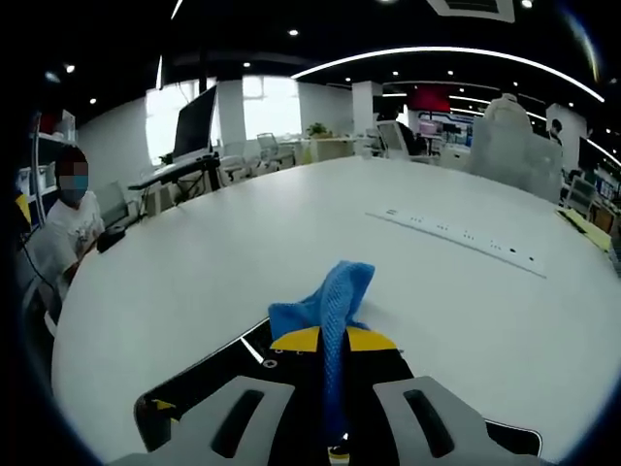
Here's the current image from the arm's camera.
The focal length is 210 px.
The photo places the spot at pixel (458, 164) at a depth of 1.9 m.
Of the spot at pixel (456, 275) and the spot at pixel (413, 105), nearest the camera position is the spot at pixel (456, 275).
The estimated depth of the spot at pixel (389, 153) from the camera is 1.8 m.
The spot at pixel (247, 78) appears at a camera distance of 3.5 m.
Between the spot at pixel (376, 388) and the spot at pixel (458, 164), the distance is 2.6 m.
Of the spot at pixel (462, 277) and the spot at pixel (376, 388), the one with the larger depth is the spot at pixel (462, 277).
